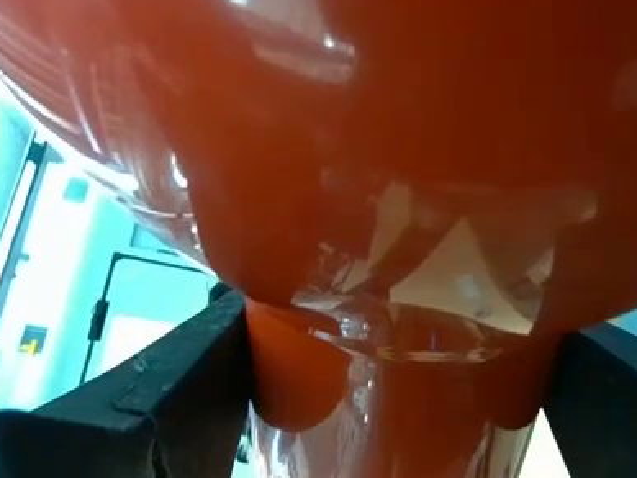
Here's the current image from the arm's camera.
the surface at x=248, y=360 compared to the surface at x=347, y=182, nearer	the surface at x=347, y=182
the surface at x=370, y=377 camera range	3 inches
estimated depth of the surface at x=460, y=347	3 inches
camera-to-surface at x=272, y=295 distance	3 inches
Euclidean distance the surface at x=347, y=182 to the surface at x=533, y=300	1 inch
